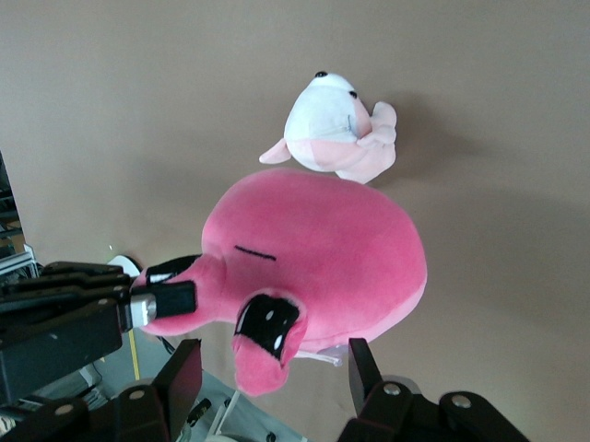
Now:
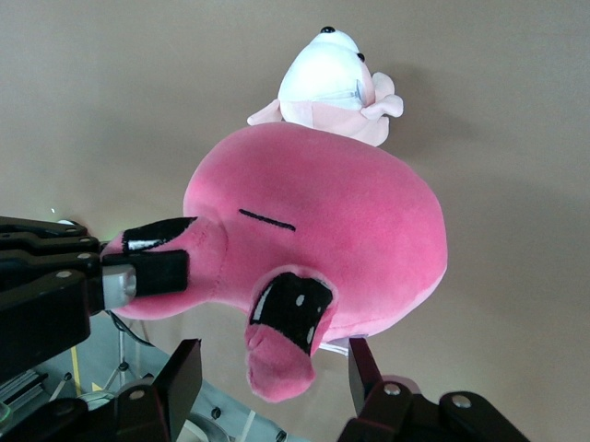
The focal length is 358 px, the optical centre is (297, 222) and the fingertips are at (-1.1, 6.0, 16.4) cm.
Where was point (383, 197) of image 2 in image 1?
[351, 227]
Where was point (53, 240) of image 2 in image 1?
[98, 277]
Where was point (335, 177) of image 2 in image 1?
[309, 214]
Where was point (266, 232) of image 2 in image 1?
[254, 263]
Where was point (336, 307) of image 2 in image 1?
[307, 320]
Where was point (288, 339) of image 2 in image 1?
[257, 345]
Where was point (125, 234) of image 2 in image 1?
[148, 270]
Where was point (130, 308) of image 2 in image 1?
[152, 326]
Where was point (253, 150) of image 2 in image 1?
[246, 197]
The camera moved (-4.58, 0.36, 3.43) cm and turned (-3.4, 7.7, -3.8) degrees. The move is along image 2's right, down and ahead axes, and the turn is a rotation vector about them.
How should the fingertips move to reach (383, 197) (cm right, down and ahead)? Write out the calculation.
Match in image 1: (351, 227)
Lens distortion: small
With the camera's turn undone = (351, 227) rotated by (3.4, -7.7, 3.8) degrees = (303, 208)
Shift in x = 303 - 383 = -80 px
Pixels from centre = 303 - 297 = 6 px
Depth = (focal length * move right - pixels from centre * move ahead) / shift = (358 * (-4.58) - 6 * 3.43) / (-80) = (-1639.64 - 20.58) / (-80) = -1660.22 / (-80) = 20.8 cm
Right of the camera = (x - centre x) * depth / focal length = (383 - 297) * 20.8 / 358 = 5.0 cm
Down from the camera = (y - centre y) * depth / focal length = (197 - 222) * 20.8 / 358 = -1.5 cm
Offset = (right, down, depth) - fingertips = (5.0, -1.5, 20.8) - (-1.1, 6.0, 16.4) = (6.1, -7.5, 4.4) cm
Between the fingers? no
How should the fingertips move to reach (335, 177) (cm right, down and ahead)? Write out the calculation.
Match in image 1: (309, 214)
Lens distortion: small
With the camera's turn undone = (309, 214) rotated by (3.4, -7.7, 3.8) degrees = (262, 192)
Shift in x = 262 - 335 = -73 px
Pixels from centre = 262 - 297 = -35 px
Depth = (focal length * move right - pixels from centre * move ahead) / shift = (358 * (-4.58) - (-35) * 3.43) / (-73) = (-1639.64 - (-120.05)) / (-73) = -1519.59 / (-73) = 20.8 cm
Right of the camera = (x - centre x) * depth / focal length = (335 - 297) * 20.8 / 358 = 2.2 cm
Down from the camera = (y - centre y) * depth / focal length = (177 - 222) * 20.8 / 358 = -2.6 cm
Offset = (right, down, depth) - fingertips = (2.2, -2.6, 20.8) - (-1.1, 6.0, 16.4) = (3.3, -8.6, 4.4) cm
Between the fingers? no
